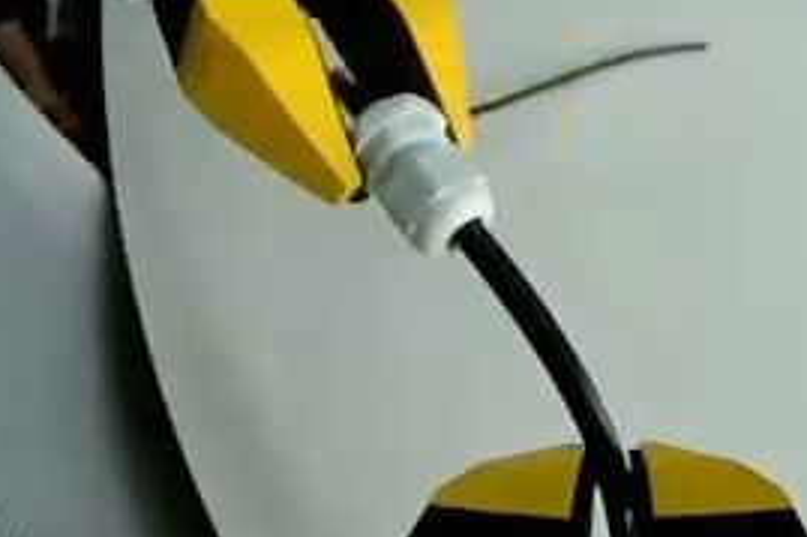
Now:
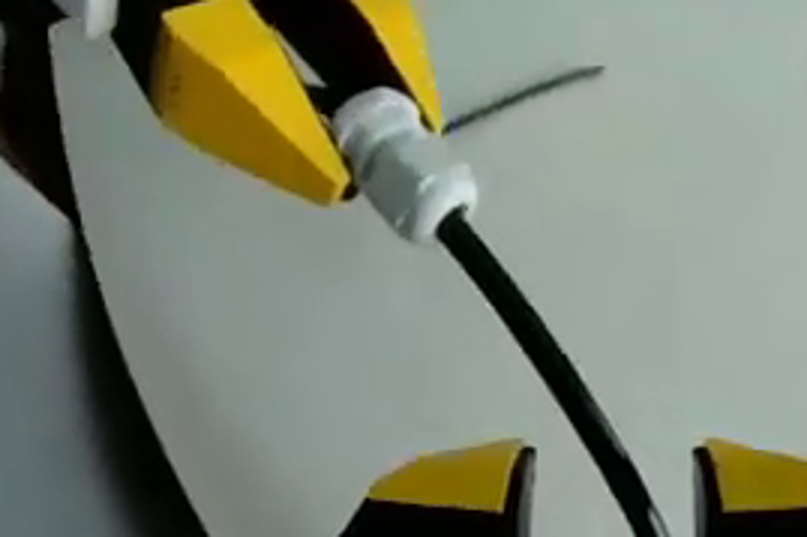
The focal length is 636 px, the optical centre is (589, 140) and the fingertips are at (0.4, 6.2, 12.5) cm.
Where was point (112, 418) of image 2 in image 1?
[126, 388]
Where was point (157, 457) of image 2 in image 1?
[166, 434]
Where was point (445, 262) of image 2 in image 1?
[463, 268]
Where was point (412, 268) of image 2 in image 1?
[438, 262]
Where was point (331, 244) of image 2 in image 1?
[358, 235]
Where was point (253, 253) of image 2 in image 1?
[282, 233]
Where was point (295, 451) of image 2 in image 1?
[307, 440]
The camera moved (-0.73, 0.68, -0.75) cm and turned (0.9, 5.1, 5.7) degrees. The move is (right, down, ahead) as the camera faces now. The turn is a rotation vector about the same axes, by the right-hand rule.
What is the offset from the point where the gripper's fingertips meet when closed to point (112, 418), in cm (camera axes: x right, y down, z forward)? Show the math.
Match in image 1: (126, 388)
Lens distortion: too large to triangulate
Depth by eye: about 21.8 cm
Right of the camera: about -22.8 cm
Down from the camera: about 13.3 cm
Offset = (right, down, depth) - fingertips = (-22.8, 13.3, 21.8) - (0.4, 6.2, 12.5) = (-23.2, 7.1, 9.3) cm
Would closing now pinch that exact spot? no
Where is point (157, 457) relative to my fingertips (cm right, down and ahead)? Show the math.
Match in image 1: (166, 434)
Lens distortion: too large to triangulate
Depth by eye: about 21.6 cm
Right of the camera: about -19.9 cm
Down from the camera: about 14.6 cm
Offset = (right, down, depth) - fingertips = (-19.9, 14.6, 21.6) - (0.4, 6.2, 12.5) = (-20.3, 8.4, 9.1) cm
Would closing now pinch that exact spot? no
